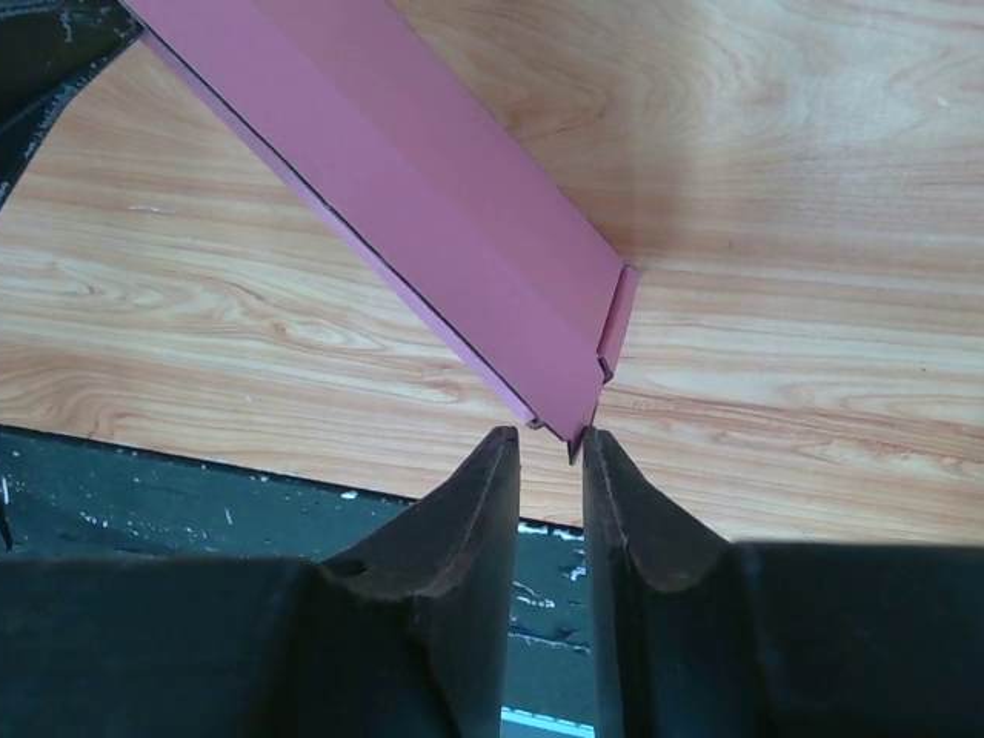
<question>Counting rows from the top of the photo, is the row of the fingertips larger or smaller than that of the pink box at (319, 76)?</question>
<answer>The row number is larger for the fingertips.</answer>
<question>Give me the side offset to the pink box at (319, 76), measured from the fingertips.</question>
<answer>About 43 mm to the left, I think.</answer>
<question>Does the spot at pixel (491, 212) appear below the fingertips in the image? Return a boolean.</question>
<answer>False.</answer>
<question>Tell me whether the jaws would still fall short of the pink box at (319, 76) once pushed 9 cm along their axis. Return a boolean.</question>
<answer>False</answer>
